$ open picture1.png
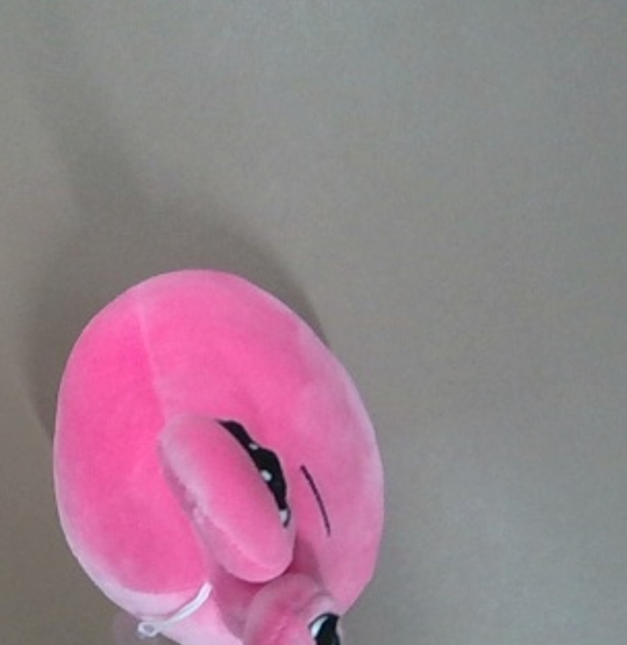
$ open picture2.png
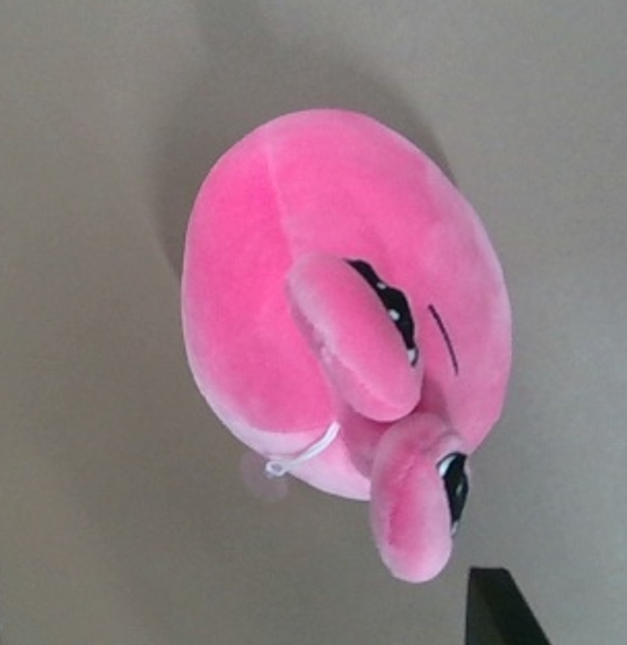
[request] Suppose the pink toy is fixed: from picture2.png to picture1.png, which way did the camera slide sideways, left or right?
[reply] Right.
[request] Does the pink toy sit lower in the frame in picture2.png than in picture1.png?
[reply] No.
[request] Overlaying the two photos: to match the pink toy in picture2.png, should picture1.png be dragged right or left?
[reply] Right.
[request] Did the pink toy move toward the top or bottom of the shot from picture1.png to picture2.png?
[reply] Top.
